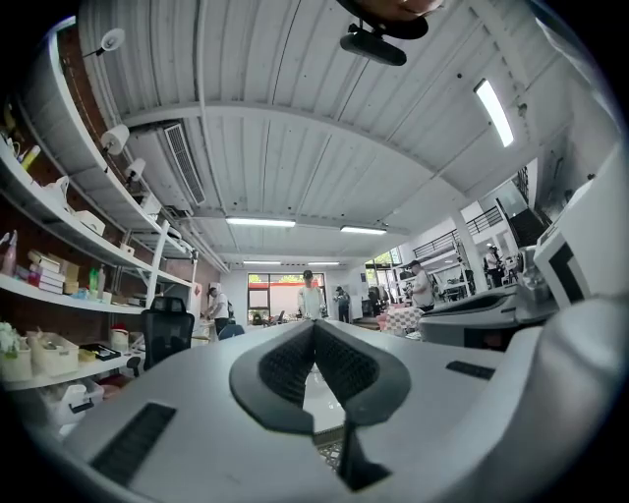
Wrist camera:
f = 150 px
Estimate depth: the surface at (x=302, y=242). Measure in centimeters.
Estimated at 429.4 cm.
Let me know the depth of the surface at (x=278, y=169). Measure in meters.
Approximately 1.952 m.
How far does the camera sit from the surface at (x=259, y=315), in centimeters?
Estimated at 491.9 cm.
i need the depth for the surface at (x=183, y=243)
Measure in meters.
1.753 m or so.
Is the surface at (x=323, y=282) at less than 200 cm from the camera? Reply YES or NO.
NO
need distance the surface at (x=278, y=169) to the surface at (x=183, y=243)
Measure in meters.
Best guess: 1.764 m.
